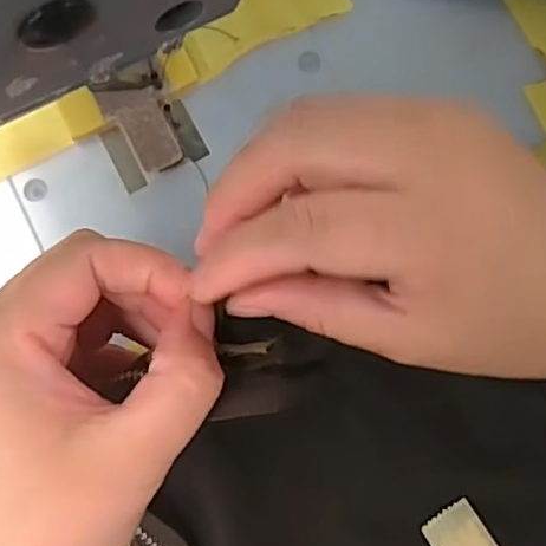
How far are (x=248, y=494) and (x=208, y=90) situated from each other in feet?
0.493

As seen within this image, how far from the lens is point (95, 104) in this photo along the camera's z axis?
0.259 m

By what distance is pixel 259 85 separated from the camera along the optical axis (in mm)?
266

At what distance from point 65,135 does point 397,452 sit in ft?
0.555

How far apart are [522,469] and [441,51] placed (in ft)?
0.522

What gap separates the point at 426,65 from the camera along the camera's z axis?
10.45 inches

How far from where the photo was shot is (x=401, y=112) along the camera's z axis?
0.579 ft

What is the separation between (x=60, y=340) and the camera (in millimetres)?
186

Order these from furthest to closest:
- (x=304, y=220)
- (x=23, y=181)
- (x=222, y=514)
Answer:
(x=23, y=181), (x=222, y=514), (x=304, y=220)

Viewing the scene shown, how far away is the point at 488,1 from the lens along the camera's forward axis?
0.269 meters

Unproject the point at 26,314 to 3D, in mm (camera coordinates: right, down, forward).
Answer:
(-65, 11, 180)

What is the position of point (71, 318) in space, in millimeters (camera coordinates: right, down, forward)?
(-55, 12, 188)

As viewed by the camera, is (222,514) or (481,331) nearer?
(481,331)

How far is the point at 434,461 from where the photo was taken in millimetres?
233

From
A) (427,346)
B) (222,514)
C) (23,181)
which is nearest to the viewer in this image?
(427,346)

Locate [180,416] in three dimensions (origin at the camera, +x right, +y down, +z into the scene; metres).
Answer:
(-0.025, 0.038, 0.183)

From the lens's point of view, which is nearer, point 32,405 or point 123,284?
point 32,405

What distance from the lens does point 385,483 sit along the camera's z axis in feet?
0.761

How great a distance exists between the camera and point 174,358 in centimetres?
18.5

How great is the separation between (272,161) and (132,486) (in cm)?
9.3

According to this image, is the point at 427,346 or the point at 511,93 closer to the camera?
the point at 427,346

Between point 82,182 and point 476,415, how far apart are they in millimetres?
168

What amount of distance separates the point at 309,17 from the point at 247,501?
18.3 centimetres
